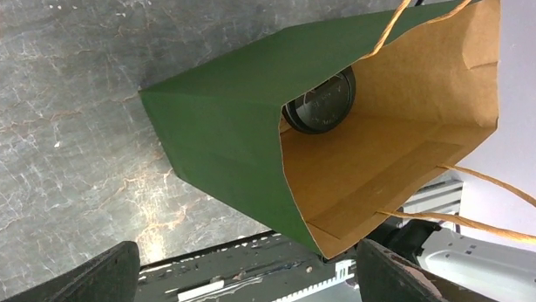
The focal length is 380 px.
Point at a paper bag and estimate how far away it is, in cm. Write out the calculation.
Pixel: (313, 183)
Opposite edges: (200, 189), (496, 63)
Size in pixels = √((496 − 200)² + (189 − 63)²) = 322 px
Real size ≈ 28.3 cm
Depth = focal length × real size ÷ size in pixels = 380 × 28.3 ÷ 322 = 33.4 cm
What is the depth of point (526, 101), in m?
0.684
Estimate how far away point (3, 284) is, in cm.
39.6
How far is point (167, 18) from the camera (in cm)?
41.6
